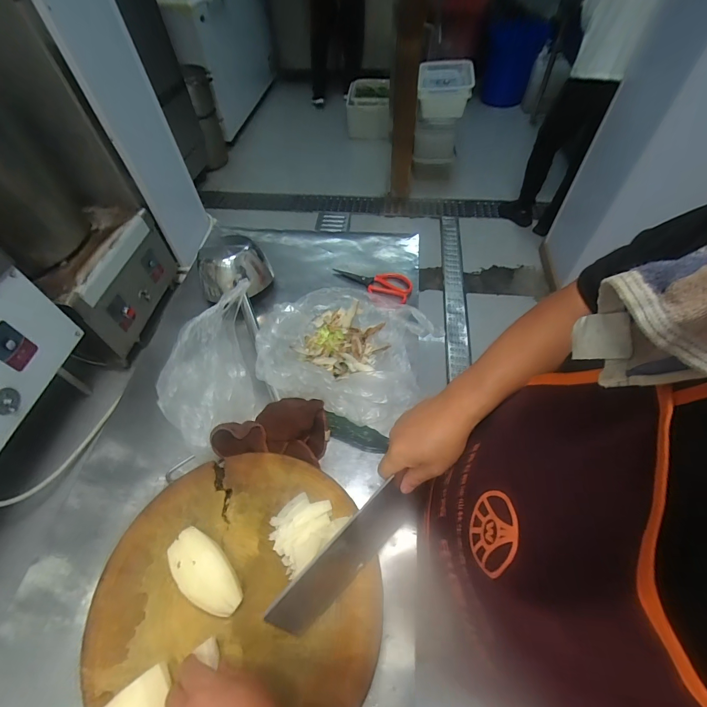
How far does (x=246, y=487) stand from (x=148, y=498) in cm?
20.6

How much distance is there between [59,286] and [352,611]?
1.52 m

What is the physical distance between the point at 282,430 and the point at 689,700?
1.683 ft

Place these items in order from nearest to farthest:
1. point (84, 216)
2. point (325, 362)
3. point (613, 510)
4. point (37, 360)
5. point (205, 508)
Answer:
1. point (613, 510)
2. point (205, 508)
3. point (325, 362)
4. point (37, 360)
5. point (84, 216)

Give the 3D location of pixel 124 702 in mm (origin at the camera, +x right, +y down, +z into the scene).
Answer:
(-238, 362, 370)

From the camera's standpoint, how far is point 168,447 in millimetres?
654

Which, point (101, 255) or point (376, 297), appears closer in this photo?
point (376, 297)

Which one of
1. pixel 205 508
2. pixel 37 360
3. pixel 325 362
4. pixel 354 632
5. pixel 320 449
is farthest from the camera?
pixel 37 360

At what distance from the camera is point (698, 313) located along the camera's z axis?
18.1 centimetres

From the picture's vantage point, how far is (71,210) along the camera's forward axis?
1.63m

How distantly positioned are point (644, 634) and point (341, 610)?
35.9 cm

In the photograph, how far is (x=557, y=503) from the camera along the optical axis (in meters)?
0.26

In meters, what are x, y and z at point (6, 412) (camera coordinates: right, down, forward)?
(-1.095, 0.187, 1.128)

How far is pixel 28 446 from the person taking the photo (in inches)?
60.46

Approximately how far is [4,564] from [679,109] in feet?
9.23

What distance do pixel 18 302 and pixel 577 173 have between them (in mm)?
2439

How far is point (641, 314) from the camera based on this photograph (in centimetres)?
20.1

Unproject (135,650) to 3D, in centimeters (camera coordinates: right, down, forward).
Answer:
(-26.1, 35.6, 42.8)

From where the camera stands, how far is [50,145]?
61.45 inches

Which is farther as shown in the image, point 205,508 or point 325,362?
point 325,362

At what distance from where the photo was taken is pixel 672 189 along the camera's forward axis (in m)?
1.31

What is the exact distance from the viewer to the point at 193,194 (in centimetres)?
237.1

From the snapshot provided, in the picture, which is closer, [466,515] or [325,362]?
[466,515]
